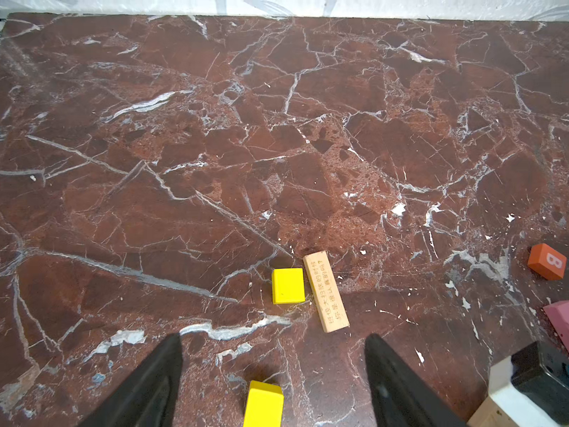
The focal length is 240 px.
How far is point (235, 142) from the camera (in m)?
0.33
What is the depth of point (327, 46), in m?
0.42
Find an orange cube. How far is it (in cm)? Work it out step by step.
Position in the image: (546, 260)
Edge pixels: (539, 274), (555, 250)
Span in the image = √((555 - 539)² + (274 - 250)²) = 29 px
Real span ≈ 3.4 cm
Distance = focal length × real span / span in the image = 240 × 3.4 / 29 = 28.1 cm
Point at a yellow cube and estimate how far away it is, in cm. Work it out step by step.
Position in the image: (261, 414)
Edge pixels: (247, 403), (282, 408)
Span in the image = √((282 - 247)² + (408 - 403)²) = 35 px
Real span ≈ 3.0 cm
Distance = focal length × real span / span in the image = 240 × 3.0 / 35 = 20.6 cm
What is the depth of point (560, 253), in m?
0.30
